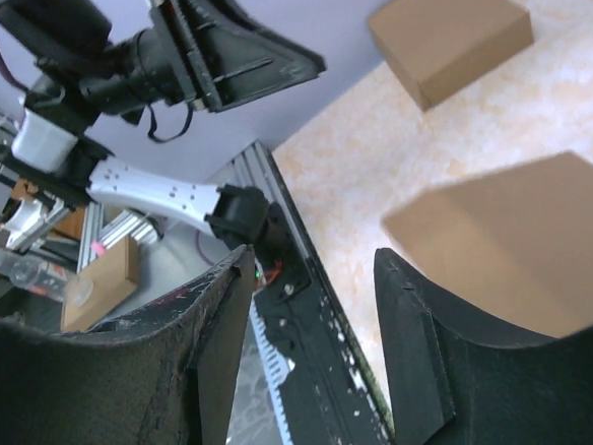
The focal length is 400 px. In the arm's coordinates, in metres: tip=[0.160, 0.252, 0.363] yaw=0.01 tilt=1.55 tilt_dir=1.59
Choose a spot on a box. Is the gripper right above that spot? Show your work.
Box: at (533, 228)
Where the gripper would land: (495, 416)
Error right in the image ≈ 0.087 m
Error up in the image ≈ 0.114 m
Image right, in the arm's axes = (cos(yaw), sin(yaw)) = (cos(0.01), sin(0.01)) = (1.000, 0.010)
Image up, in the arm's axes = (-sin(yaw), cos(yaw)) = (-0.010, 1.000)
Move = error right · image right + error up · image up = 0.087 · (1.000, 0.010) + 0.114 · (-0.010, 1.000) = (0.086, 0.115) m
Goal = tip + move = (0.160, 0.252) + (0.086, 0.115) = (0.246, 0.367) m
Length of the move = √(0.086² + 0.115²) = 0.144 m
Lined up (within 0.02 m)? 0.144 ≥ 0.02, so no
